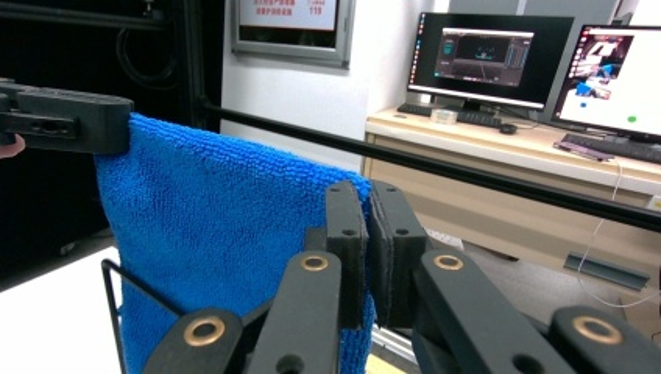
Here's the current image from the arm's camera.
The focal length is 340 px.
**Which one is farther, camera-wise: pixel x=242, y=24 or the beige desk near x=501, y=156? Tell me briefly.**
Pixel x=242, y=24 sits farther back.

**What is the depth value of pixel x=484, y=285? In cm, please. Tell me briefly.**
I'd estimate 6cm.

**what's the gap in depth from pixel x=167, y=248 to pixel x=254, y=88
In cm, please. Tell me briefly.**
I'd say 148cm.

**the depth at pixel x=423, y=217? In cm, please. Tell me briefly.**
Depth: 143cm.

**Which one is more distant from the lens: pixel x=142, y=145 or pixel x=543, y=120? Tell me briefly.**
Probably pixel x=543, y=120.

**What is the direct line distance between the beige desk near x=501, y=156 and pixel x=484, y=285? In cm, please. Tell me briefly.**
I get 122cm.

